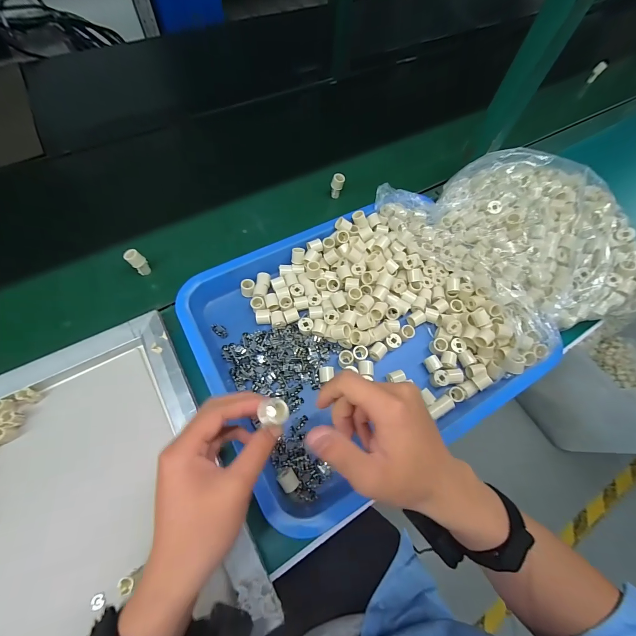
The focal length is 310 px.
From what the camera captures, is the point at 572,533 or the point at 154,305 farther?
the point at 572,533

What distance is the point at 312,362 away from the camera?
1.305 ft

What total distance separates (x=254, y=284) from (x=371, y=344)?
18.8 cm

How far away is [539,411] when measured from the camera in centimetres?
110.8

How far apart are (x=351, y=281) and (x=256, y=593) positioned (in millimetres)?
356

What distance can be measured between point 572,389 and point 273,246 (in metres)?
1.084

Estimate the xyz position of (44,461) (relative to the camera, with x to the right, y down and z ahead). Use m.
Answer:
(-0.309, 0.162, 0.345)

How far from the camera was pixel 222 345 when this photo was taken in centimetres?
40.8

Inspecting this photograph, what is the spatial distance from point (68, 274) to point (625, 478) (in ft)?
5.672

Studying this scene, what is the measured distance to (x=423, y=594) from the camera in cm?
43.7

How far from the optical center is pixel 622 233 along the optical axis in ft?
1.430

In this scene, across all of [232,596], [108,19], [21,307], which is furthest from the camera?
[108,19]

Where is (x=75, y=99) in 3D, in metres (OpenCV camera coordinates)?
(-0.628, -0.567, 0.791)

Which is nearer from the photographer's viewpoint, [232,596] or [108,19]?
[232,596]

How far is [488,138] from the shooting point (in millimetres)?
481

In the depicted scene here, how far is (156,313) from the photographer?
1.339 ft

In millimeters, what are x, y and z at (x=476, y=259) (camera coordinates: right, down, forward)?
(233, -86, 449)

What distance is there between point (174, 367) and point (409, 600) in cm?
46.4

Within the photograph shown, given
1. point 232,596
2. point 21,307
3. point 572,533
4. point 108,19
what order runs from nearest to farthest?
point 232,596
point 21,307
point 572,533
point 108,19

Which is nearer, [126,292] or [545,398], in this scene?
[126,292]

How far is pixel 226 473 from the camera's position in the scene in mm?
225

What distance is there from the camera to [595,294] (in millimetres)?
414

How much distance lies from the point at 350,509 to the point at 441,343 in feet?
0.780
